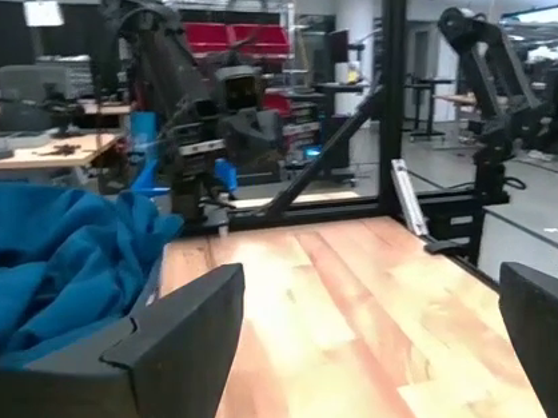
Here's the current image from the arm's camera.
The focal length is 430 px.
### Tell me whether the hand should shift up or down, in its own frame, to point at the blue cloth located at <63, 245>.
Go down.

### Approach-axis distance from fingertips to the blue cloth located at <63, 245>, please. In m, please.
The blue cloth located at <63, 245>: 0.188 metres.

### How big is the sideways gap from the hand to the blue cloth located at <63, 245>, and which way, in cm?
Best guess: 21.0 centimetres to the left.

